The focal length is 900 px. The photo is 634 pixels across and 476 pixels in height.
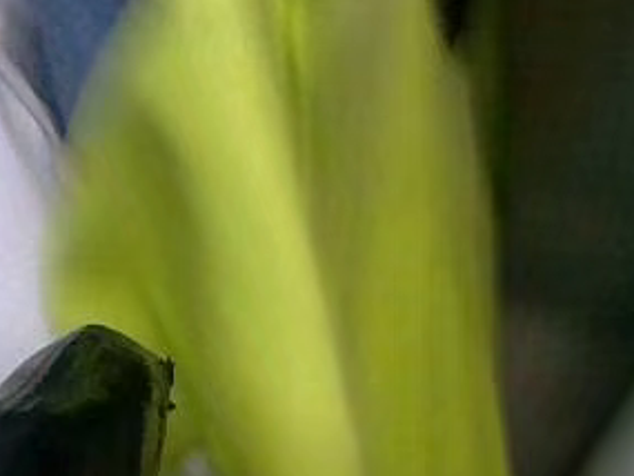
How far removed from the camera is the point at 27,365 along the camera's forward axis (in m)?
0.09

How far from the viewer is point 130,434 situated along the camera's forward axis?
90 mm

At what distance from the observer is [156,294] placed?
4.99 inches

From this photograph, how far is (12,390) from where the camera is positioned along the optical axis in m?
0.08

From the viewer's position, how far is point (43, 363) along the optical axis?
0.09 metres

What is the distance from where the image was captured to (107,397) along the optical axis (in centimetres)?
8.4

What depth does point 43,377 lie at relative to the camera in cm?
8.4

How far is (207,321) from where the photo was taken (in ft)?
0.39
